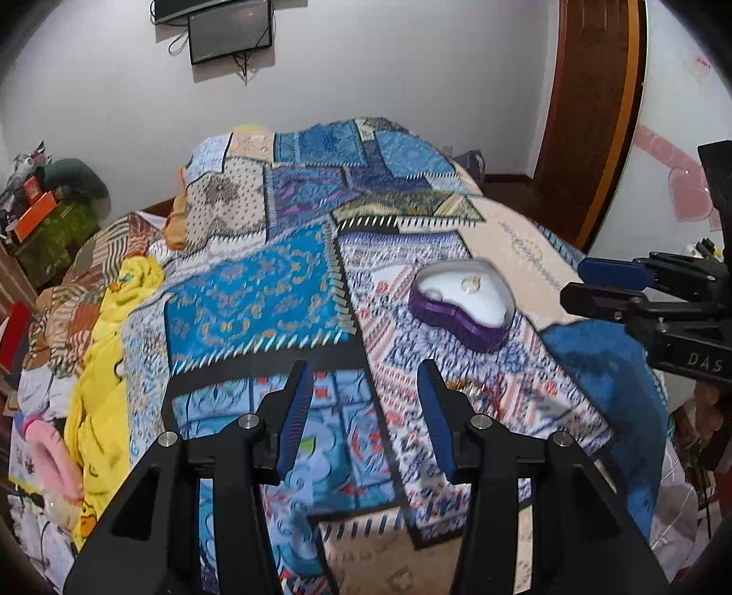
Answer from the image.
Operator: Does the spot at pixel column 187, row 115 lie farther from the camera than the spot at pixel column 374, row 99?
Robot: No.
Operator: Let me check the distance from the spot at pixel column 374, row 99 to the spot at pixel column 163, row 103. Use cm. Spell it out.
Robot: One hundred fourteen centimetres.
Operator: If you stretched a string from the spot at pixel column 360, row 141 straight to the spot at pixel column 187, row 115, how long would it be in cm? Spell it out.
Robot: One hundred three centimetres.
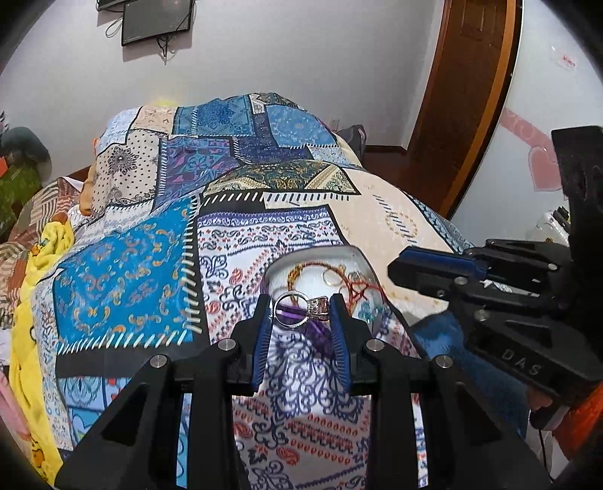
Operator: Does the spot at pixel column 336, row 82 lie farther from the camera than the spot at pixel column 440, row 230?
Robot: Yes.
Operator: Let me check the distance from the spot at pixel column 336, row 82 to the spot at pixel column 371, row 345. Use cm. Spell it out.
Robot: One hundred seventy-six centimetres.
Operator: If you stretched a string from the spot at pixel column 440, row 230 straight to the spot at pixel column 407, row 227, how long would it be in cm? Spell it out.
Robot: Seven centimetres.
